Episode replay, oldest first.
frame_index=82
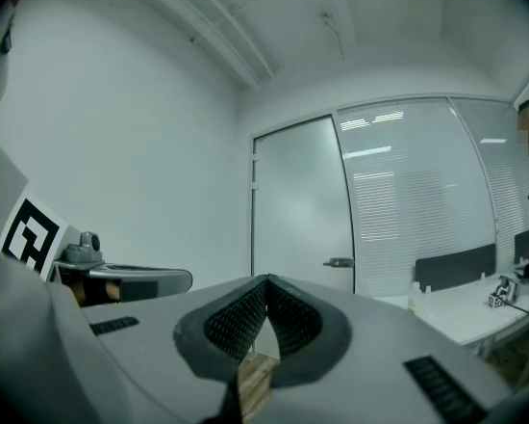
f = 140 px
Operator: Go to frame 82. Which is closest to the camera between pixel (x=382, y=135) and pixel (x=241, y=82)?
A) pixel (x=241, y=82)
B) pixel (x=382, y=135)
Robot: B
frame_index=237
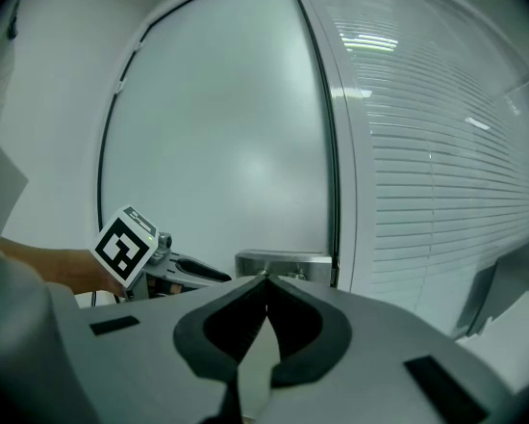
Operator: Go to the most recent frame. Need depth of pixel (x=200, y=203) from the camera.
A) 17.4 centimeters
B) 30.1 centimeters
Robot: B
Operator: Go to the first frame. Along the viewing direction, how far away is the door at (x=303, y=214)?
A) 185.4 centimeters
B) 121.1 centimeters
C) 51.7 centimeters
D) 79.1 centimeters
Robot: B
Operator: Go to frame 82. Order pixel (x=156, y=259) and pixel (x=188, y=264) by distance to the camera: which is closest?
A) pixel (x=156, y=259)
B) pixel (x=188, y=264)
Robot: A
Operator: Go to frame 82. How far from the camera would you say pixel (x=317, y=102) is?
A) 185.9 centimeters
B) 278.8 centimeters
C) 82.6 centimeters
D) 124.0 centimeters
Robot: D
